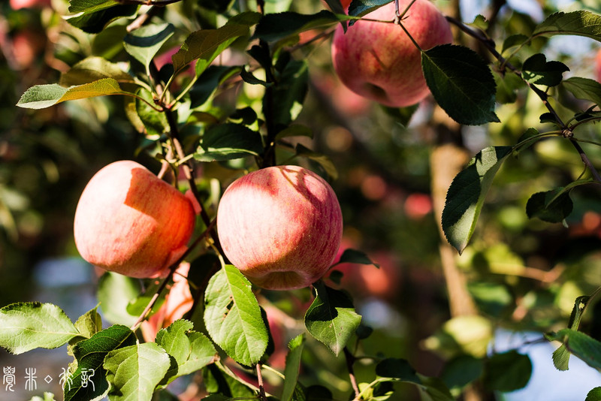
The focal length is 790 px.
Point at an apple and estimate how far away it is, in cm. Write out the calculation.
Location: (280, 226)
Edges: (228, 187), (330, 265)
Size in pixels = √((330 − 228)² + (265 − 187)²) = 128 px
Actual size ≈ 8.4 cm
Depth = focal length × actual size / size in pixels = 790 × 8.4 / 128 = 51.8 cm
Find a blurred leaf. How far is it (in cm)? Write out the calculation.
Location: (67, 93)
Edges: (19, 100), (127, 92)
Size in pixels = √((127 − 19)² + (100 − 92)²) = 108 px
Actual size ≈ 6.8 cm
Depth = focal length × actual size / size in pixels = 790 × 6.8 / 108 = 49.7 cm
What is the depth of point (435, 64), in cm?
53.1
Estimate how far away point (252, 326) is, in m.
0.50
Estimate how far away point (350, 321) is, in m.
0.52
